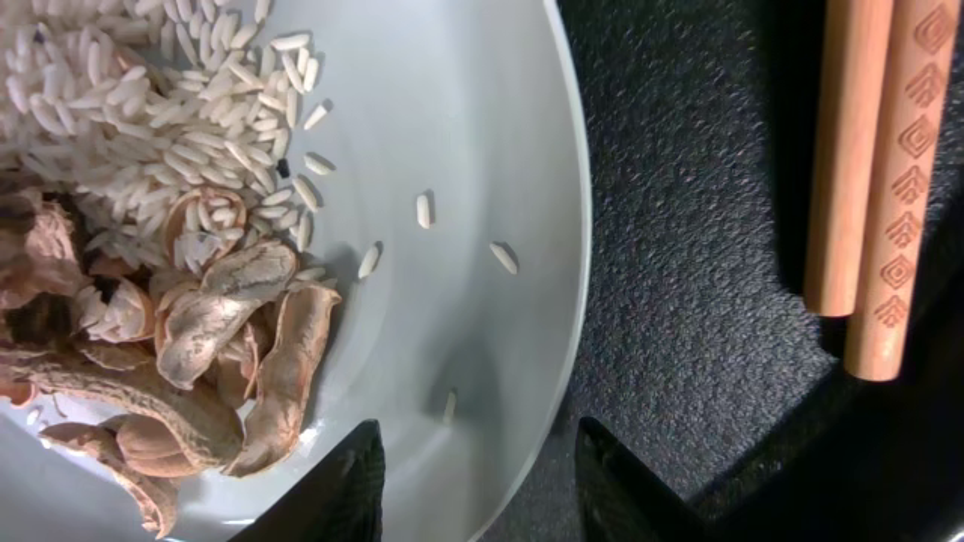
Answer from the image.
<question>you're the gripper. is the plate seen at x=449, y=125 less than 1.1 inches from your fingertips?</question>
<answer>no</answer>
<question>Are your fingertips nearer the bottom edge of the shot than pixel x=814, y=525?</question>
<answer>no</answer>
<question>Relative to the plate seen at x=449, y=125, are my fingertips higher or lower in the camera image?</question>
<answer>lower</answer>
